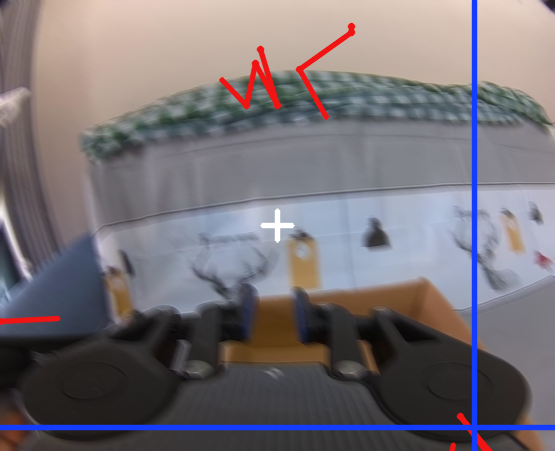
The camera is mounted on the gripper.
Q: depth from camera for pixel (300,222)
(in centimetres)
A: About 55.0 cm
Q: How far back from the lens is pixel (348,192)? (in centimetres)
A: About 54.2 cm
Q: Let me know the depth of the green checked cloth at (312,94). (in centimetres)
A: About 50.8 cm
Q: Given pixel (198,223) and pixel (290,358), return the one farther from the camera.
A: Pixel (198,223)
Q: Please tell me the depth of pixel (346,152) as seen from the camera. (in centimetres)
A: About 53.3 cm
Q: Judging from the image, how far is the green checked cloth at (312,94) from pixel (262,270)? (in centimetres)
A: About 39.9 cm
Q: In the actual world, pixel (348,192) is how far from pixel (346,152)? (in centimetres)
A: About 8.8 cm
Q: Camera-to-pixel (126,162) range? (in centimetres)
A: About 52.2 cm
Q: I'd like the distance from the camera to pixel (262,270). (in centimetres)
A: About 54.4 cm
